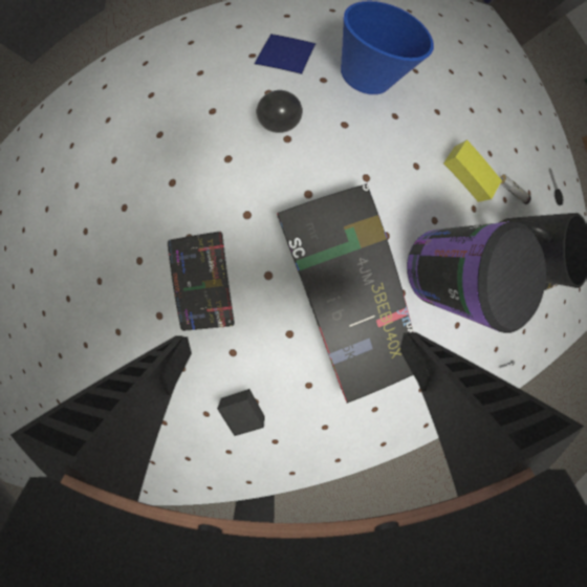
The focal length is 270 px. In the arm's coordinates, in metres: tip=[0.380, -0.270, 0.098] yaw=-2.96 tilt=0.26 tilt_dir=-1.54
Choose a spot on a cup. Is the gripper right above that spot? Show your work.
Cup: pixel (385, 36)
Going straight down, the gripper lands at: (289, 302)
Offset right in the picture ≈ 0.094 m
Offset up in the picture ≈ 0.261 m
Picture right, in the arm's axes = (cos(yaw), sin(yaw)) = (cos(-2.96), sin(-2.96)) = (-0.984, -0.181)
Picture up, in the arm's axes = (-sin(yaw), cos(yaw)) = (0.181, -0.984)
Move = offset right × picture right + offset up × picture up = 0.094 × (-0.984, -0.181) + 0.261 × (0.181, -0.984) = (-0.045, -0.274) m
New position = tip + move = (0.380, -0.270) + (-0.045, -0.274) = (0.335, -0.544) m
Distance to move = √((-0.045)² + (-0.274)²) = 0.278 m
Lined up (within 0.02 m)? 0.278 ≥ 0.02, so no
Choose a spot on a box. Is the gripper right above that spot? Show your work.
Box: pixel (351, 287)
Going straight down, the gripper lands at: (289, 302)
Offset right in the picture ≈ 0.049 m
Offset up in the picture ≈ 0.015 m
Picture right, in the arm's axes = (cos(yaw), sin(yaw)) = (cos(-2.96), sin(-2.96)) = (-0.984, -0.181)
Picture up, in the arm's axes = (-sin(yaw), cos(yaw)) = (0.181, -0.984)
Move = offset right × picture right + offset up × picture up = 0.049 × (-0.984, -0.181) + 0.015 × (0.181, -0.984) = (-0.046, -0.024) m
New position = tip + move = (0.380, -0.270) + (-0.046, -0.024) = (0.334, -0.294) m
Distance to move = √((-0.046)² + (-0.024)²) = 0.052 m
Lined up (within 0.02 m)? 0.052 ≥ 0.02, so no
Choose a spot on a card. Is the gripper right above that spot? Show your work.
Card: pixel (200, 281)
Going straight down, the gripper lands at: (289, 302)
Offset right in the picture ≈ -0.080 m
Offset up in the picture ≈ 0.020 m
Picture right, in the arm's axes = (cos(yaw), sin(yaw)) = (cos(-2.96), sin(-2.96)) = (-0.984, -0.181)
Picture up, in the arm's axes = (-sin(yaw), cos(yaw)) = (0.181, -0.984)
Move = offset right × picture right + offset up × picture up = -0.080 × (-0.984, -0.181) + 0.020 × (0.181, -0.984) = (0.082, -0.005) m
New position = tip + move = (0.380, -0.270) + (0.082, -0.005) = (0.462, -0.275) m
Distance to move = √(0.082² + (-0.005)²) = 0.082 m
Lined up (within 0.02 m)? 0.082 ≥ 0.02, so no
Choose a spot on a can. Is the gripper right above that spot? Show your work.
Can: pixel (480, 273)
Going straight down, the gripper lands at: (289, 302)
Offset right in the picture ≈ 0.109 m
Offset up in the picture ≈ 0.034 m
Picture right, in the arm's axes = (cos(yaw), sin(yaw)) = (cos(-2.96), sin(-2.96)) = (-0.984, -0.181)
Picture up, in the arm's axes = (-sin(yaw), cos(yaw)) = (0.181, -0.984)
Move = offset right × picture right + offset up × picture up = 0.109 × (-0.984, -0.181) + 0.034 × (0.181, -0.984) = (-0.101, -0.053) m
New position = tip + move = (0.380, -0.270) + (-0.101, -0.053) = (0.279, -0.323) m
Distance to move = √((-0.101)² + (-0.053)²) = 0.114 m
Lined up (within 0.02 m)? 0.114 ≥ 0.02, so no
